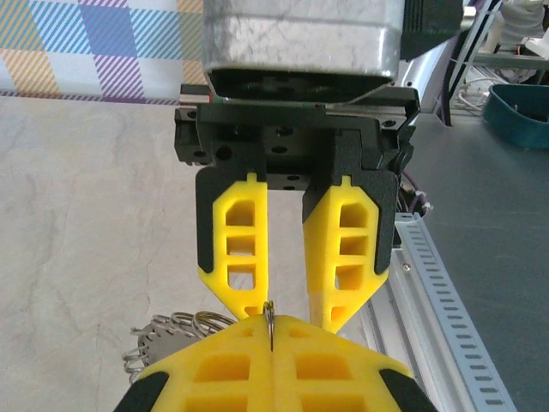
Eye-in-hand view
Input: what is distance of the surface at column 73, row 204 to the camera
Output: About 18.3 inches
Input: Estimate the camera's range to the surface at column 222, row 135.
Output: About 5.0 inches
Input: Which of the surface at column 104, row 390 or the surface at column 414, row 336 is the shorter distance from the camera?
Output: The surface at column 104, row 390
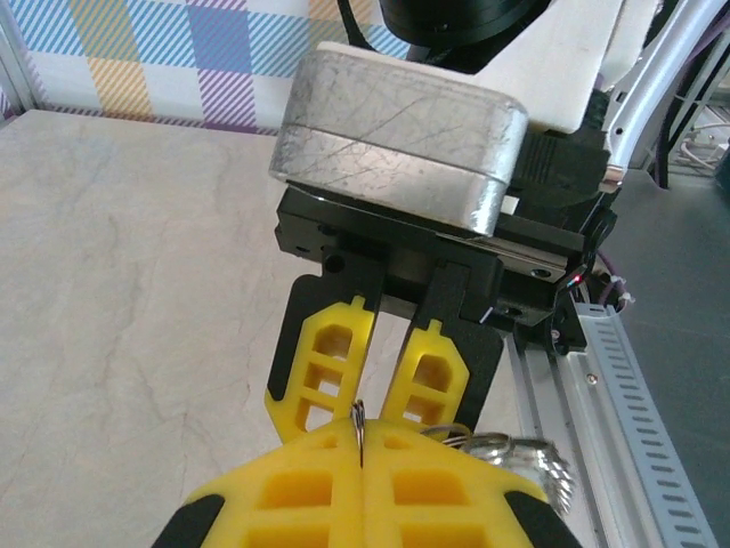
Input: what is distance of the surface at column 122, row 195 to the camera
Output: About 22.3 inches
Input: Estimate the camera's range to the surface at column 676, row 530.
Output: About 12.9 inches
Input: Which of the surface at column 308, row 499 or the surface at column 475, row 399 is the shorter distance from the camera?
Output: The surface at column 308, row 499
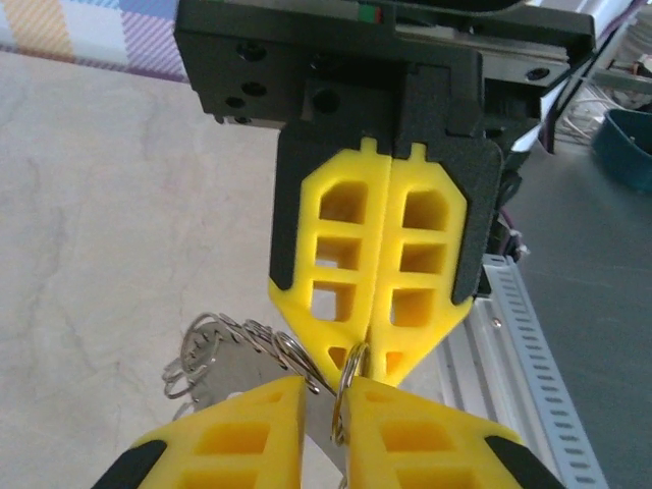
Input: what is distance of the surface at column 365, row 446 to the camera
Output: About 2.5 inches
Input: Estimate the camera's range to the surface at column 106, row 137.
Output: About 20.2 inches
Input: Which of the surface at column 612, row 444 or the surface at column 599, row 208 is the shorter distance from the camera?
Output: The surface at column 612, row 444
